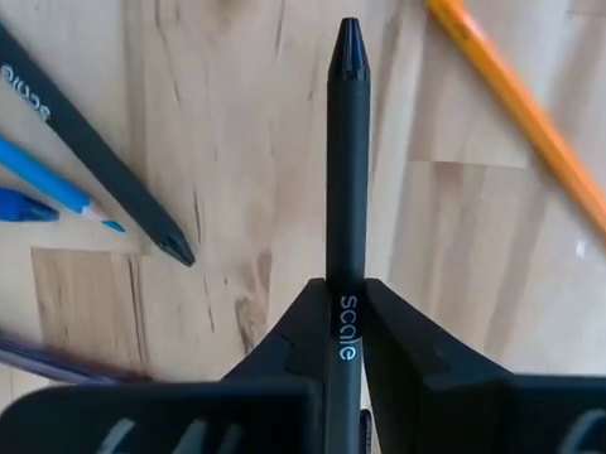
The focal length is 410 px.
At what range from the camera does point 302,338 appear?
0.072m

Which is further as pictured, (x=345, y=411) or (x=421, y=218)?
(x=421, y=218)

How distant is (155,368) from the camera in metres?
0.167

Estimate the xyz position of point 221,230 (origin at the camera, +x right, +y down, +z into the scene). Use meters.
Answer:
(-0.029, 0.001, 0.150)

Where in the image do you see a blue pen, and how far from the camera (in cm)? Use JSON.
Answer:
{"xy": [6, 159], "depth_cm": 13.6}

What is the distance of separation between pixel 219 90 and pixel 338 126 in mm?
59

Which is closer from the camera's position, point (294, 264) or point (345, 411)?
point (345, 411)

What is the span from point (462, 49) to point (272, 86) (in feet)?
0.206

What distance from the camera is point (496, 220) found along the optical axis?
15.0 centimetres

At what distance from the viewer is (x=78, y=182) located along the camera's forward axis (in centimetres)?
14.3

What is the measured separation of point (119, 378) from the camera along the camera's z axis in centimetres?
16.6

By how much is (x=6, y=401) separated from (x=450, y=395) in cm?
19.3

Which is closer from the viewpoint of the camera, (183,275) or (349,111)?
(349,111)

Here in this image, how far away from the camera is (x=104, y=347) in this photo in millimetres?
164

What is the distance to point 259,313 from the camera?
16.0 cm

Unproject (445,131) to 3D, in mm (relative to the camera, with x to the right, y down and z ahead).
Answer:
(49, -33, 140)

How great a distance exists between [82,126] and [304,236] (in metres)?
0.082

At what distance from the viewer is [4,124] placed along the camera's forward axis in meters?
0.137

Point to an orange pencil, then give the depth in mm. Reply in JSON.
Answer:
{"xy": [542, 139], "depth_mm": 139}
